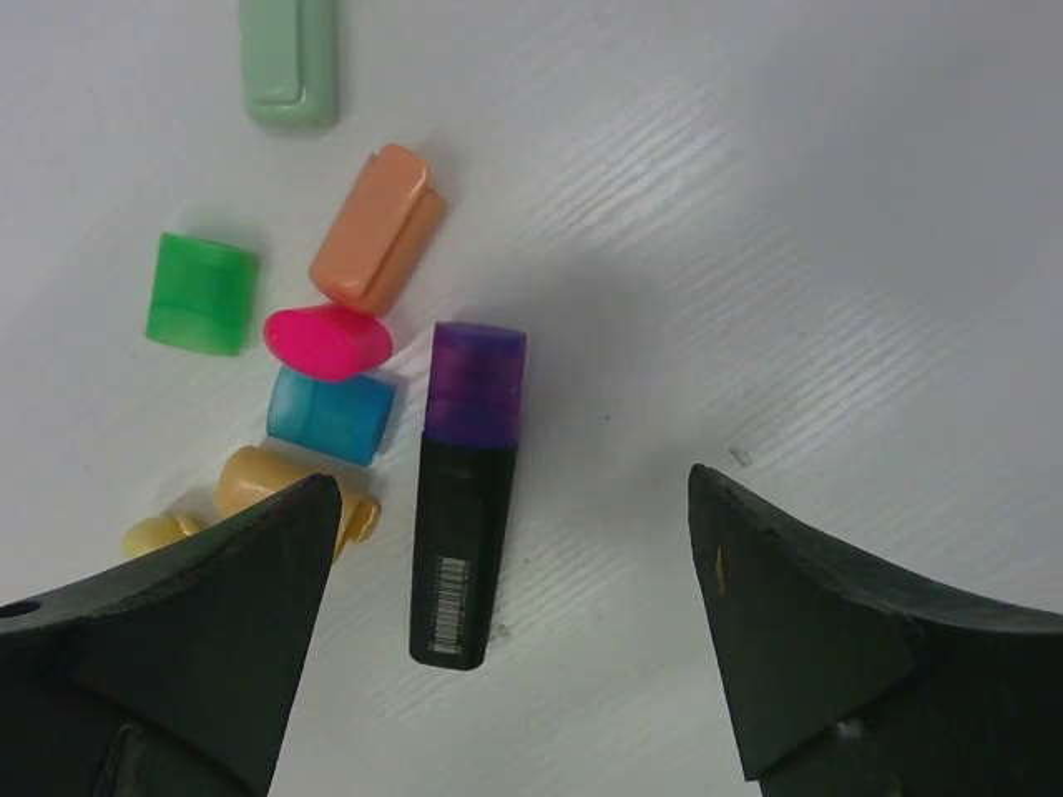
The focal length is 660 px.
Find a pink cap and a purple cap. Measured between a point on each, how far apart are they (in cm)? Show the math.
Pink cap: at (326, 341), depth ≈ 16.5 cm
Purple cap: at (477, 361), depth ≈ 17.7 cm
Difference across the image ≈ 3.7 cm
Depth difference = 17.7 - 16.5 = 1.2 cm
Distance = sqrt(difference across the image^2 + depth difference^2) = sqrt(3.7^2 + 1.2^2) = 3.9 cm
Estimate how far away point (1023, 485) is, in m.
0.188
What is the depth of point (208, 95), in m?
0.183
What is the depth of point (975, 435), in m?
0.187
